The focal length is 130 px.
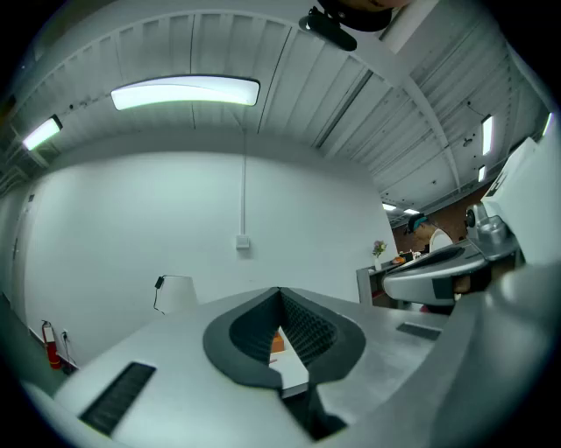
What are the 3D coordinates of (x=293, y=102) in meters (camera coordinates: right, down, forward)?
(0.120, -1.335, 1.167)

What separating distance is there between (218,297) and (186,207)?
2.266 ft

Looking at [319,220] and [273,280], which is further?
[319,220]

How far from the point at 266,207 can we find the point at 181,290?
81.4cm

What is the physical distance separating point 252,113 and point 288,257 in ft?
5.21

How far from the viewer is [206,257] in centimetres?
79.9

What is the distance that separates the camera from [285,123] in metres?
1.40

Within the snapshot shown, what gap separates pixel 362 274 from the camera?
1.05 metres

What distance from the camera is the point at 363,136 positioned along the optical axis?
1.53 metres

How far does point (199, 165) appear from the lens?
3.413ft

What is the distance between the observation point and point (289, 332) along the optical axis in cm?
8.7

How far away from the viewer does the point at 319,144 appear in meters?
1.71

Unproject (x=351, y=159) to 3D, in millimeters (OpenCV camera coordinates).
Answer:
(1133, -1050, 1927)

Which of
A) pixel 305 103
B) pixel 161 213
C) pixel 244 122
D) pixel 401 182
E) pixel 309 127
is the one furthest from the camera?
pixel 401 182

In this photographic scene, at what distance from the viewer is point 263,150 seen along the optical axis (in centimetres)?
135.1

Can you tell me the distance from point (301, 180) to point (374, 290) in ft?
4.52

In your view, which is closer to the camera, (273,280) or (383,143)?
(273,280)

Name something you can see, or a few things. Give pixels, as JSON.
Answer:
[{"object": "orange box", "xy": [275, 344]}]
